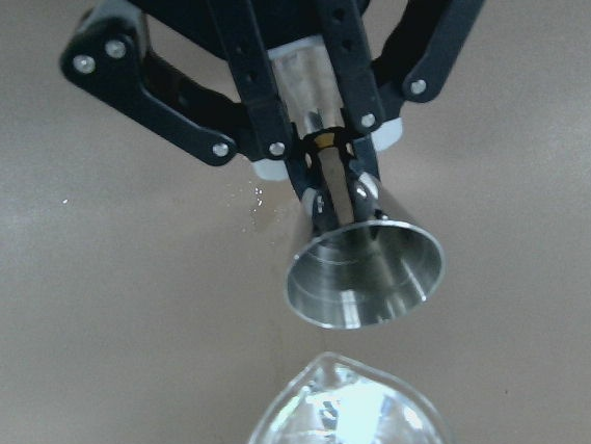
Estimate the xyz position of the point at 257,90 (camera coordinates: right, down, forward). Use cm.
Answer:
(-1.0, -3.5, 12.8)

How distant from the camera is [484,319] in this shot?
357 millimetres

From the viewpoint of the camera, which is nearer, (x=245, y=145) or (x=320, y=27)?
(x=320, y=27)

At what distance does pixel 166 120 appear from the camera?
133 mm

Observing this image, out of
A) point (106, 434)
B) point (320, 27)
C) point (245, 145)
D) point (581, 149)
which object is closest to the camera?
point (320, 27)

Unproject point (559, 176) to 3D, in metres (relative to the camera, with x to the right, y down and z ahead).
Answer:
(0.174, -0.030, 0.315)

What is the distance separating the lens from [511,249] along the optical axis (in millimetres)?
335

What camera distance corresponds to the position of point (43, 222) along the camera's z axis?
334mm

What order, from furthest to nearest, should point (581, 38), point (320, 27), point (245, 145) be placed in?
point (581, 38)
point (245, 145)
point (320, 27)

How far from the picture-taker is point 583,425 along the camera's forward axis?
394mm

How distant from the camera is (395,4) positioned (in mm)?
278

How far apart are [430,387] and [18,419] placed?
339mm

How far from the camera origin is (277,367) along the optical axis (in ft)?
1.237

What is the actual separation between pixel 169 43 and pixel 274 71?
182 millimetres

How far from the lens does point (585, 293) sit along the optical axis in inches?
13.69

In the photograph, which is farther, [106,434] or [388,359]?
[106,434]

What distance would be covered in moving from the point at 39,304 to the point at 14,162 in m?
0.108

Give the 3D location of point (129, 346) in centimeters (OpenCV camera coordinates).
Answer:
(-12.8, 9.6, 37.2)

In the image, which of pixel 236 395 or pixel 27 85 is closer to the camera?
pixel 27 85

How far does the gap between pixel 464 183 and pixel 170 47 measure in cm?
20.6

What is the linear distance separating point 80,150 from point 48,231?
0.066 meters

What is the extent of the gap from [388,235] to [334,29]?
0.201ft

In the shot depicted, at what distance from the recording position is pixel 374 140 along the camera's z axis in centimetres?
14.4
